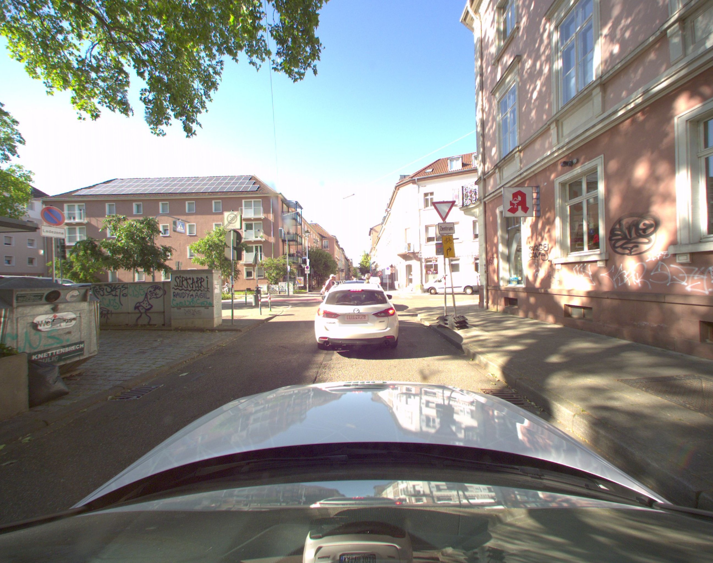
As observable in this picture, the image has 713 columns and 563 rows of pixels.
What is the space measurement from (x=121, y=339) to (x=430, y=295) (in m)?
19.1

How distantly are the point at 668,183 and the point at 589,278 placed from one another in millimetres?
2144

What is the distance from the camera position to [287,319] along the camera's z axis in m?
10.6

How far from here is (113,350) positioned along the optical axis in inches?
239

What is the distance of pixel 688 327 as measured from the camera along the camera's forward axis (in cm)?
401

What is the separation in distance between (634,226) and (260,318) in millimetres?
10826

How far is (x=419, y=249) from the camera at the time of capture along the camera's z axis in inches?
1144

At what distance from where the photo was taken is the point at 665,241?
435cm

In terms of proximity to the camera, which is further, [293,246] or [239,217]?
[293,246]

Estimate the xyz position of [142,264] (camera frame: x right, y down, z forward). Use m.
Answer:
(-11.65, -0.82, 14.17)

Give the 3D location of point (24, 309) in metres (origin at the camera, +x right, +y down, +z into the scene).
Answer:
(-4.74, 0.42, 3.75)

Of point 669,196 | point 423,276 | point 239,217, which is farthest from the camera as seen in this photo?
point 423,276

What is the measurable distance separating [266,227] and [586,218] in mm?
32358

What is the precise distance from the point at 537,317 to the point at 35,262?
6492 centimetres

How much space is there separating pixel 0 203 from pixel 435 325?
24411 millimetres

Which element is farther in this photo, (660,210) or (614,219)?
(614,219)

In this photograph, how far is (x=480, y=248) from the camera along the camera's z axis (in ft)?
35.7

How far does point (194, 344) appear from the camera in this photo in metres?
6.73

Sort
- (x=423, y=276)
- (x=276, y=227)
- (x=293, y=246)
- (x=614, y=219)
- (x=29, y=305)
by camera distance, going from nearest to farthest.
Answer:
(x=29, y=305) → (x=614, y=219) → (x=423, y=276) → (x=276, y=227) → (x=293, y=246)

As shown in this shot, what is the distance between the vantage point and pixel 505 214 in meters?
7.38

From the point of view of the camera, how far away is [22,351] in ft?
10.8

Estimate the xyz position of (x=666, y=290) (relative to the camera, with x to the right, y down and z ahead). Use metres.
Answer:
(4.98, 0.17, 4.36)

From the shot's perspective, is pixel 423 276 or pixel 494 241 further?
pixel 423 276
